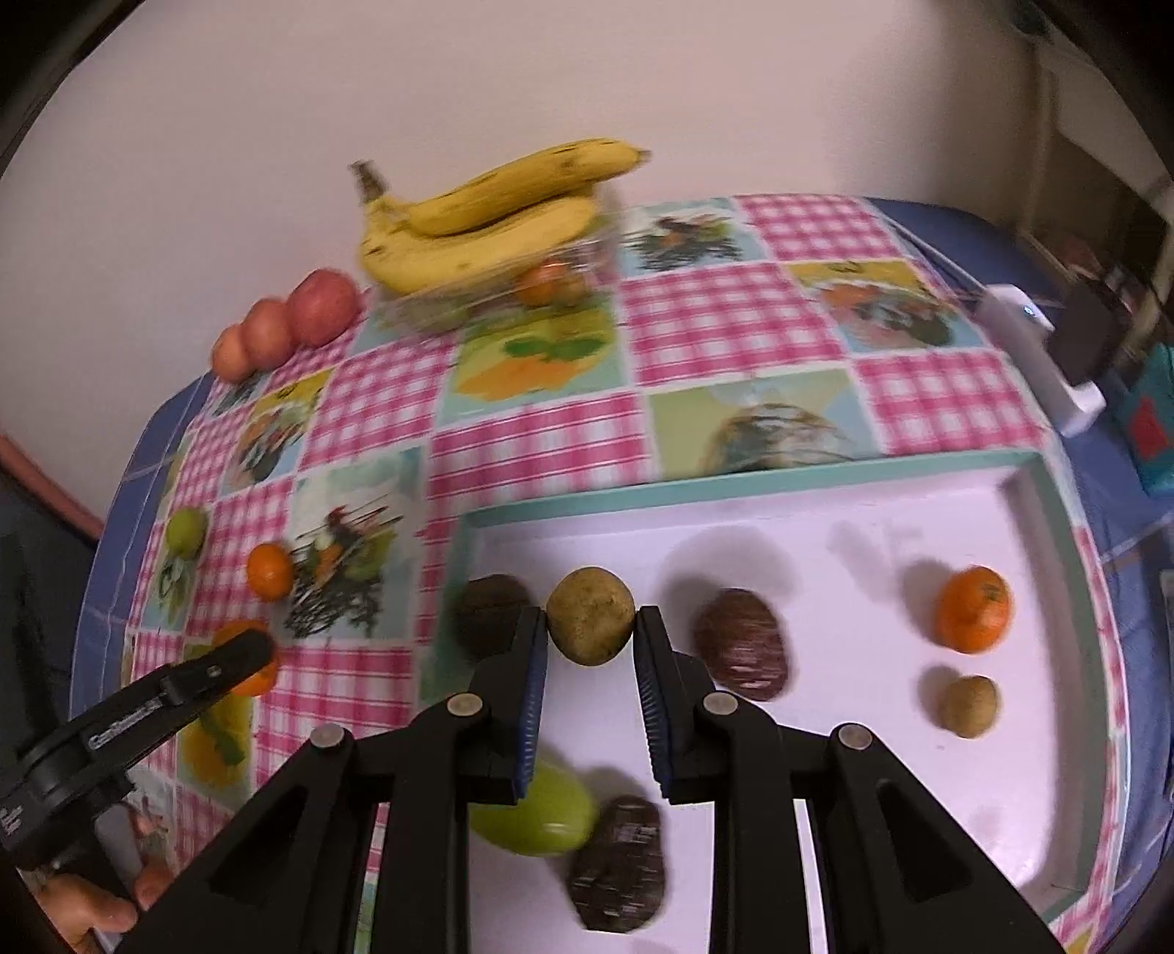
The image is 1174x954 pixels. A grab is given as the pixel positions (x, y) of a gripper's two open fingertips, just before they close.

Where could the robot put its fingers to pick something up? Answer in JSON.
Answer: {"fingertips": [[263, 618], [296, 538]]}

